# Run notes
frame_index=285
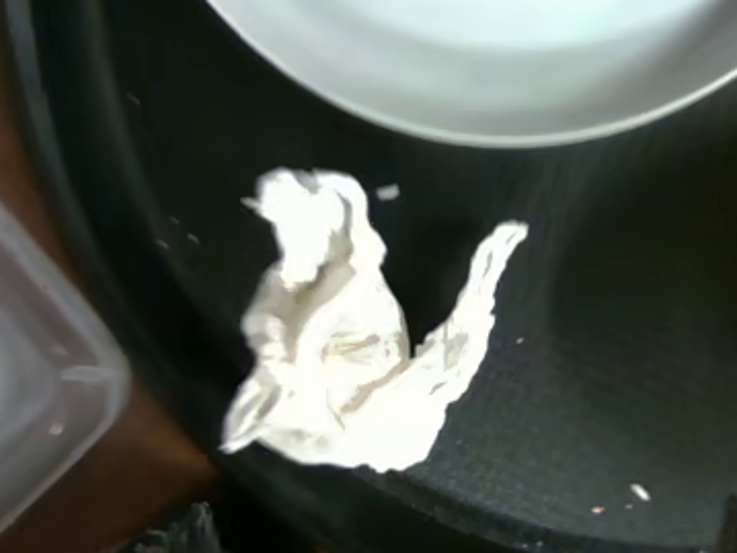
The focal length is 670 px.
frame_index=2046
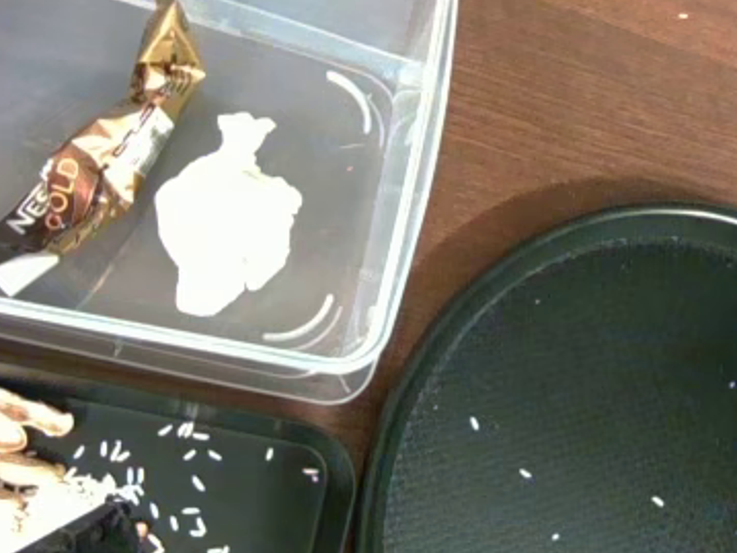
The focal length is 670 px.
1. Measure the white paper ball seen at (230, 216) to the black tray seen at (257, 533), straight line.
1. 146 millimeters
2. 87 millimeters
1.
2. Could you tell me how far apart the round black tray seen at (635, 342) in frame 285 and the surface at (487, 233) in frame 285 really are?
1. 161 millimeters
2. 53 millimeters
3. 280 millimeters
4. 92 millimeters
2.
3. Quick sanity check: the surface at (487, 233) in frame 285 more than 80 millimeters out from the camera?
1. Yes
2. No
1.
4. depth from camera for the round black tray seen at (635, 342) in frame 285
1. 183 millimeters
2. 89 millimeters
1.
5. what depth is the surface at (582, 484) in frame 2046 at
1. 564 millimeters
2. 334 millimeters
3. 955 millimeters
2.
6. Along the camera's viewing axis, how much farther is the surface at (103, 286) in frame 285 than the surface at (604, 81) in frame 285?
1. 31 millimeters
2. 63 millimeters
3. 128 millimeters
1.
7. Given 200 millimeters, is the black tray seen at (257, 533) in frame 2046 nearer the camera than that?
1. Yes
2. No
2.
